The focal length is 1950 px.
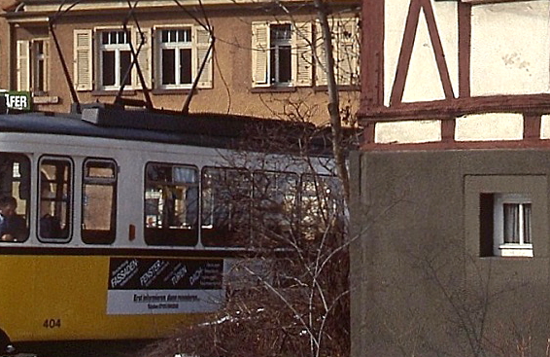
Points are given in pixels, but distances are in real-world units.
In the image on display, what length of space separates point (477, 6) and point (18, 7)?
30.9 meters

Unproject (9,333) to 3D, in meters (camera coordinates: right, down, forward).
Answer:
(-2.94, 1.71, 21.68)

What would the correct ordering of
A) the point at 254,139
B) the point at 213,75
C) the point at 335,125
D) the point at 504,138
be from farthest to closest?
1. the point at 213,75
2. the point at 254,139
3. the point at 335,125
4. the point at 504,138

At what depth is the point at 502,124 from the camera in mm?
16557

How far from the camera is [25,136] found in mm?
21886

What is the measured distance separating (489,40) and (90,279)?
7.26m

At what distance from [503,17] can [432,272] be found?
2295 millimetres

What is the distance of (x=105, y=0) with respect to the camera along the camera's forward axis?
45.2 m

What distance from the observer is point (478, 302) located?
16657 mm

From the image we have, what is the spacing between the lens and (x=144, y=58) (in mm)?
45273

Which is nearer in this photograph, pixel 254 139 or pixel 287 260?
pixel 287 260

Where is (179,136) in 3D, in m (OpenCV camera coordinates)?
(-1.18, -0.51, 24.01)

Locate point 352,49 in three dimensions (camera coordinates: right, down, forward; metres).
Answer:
(1.32, -2.21, 33.41)

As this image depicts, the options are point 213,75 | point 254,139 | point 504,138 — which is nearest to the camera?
point 504,138

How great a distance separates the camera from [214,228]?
954 inches

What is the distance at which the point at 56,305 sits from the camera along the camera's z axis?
22.0m

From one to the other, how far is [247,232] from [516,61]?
16.6ft

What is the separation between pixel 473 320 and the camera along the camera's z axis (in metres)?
16.7

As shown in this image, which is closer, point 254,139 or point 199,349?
point 199,349

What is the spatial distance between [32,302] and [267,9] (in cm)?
2077

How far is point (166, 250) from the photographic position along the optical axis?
77.0 feet

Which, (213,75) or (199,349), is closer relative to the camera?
(199,349)

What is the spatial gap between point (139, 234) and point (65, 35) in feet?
78.2
